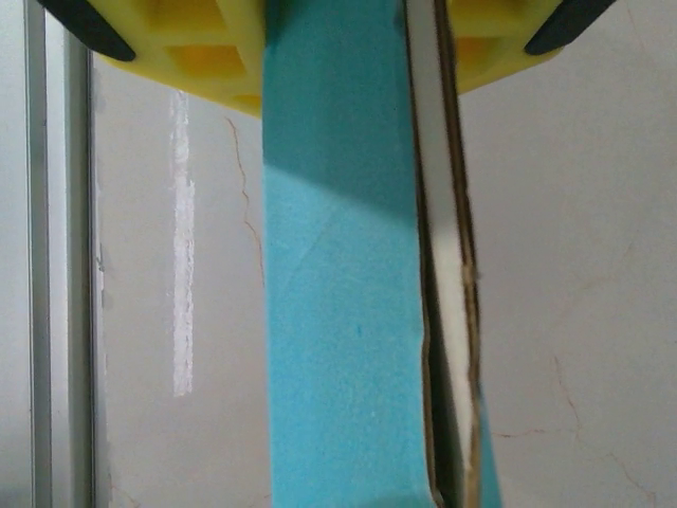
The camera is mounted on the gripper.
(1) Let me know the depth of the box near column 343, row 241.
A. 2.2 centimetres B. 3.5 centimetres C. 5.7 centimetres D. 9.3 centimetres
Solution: C
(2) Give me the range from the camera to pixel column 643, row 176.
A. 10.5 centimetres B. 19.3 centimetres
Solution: B
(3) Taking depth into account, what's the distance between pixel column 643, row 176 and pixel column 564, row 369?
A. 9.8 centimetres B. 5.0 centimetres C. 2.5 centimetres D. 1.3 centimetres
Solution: A
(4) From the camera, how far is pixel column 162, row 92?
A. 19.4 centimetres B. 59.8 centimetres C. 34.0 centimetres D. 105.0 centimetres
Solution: A
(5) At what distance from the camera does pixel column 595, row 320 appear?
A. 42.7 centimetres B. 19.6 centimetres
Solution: B
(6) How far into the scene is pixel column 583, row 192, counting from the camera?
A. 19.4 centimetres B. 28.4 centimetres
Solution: A
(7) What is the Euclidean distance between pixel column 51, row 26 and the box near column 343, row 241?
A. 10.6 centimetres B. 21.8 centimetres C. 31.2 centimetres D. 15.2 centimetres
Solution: B
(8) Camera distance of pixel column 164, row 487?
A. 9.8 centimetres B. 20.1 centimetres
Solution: B
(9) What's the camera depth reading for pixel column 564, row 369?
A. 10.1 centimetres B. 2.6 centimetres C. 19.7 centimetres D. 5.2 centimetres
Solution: C
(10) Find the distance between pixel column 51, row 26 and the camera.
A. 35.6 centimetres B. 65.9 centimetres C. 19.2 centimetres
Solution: C
